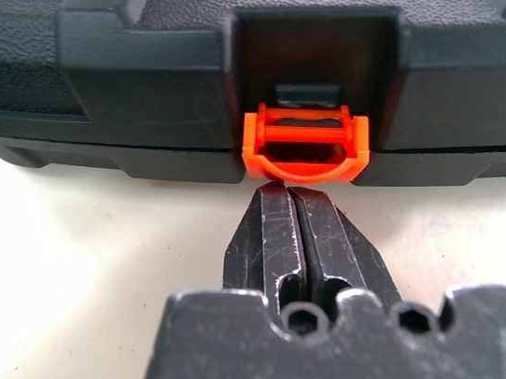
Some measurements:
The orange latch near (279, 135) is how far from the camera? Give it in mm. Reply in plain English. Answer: Looking through the camera, the orange latch near (279, 135) is about 84 mm away.
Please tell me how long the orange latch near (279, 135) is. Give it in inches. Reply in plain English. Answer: Physically, the orange latch near (279, 135) is about 1.1 in in length.
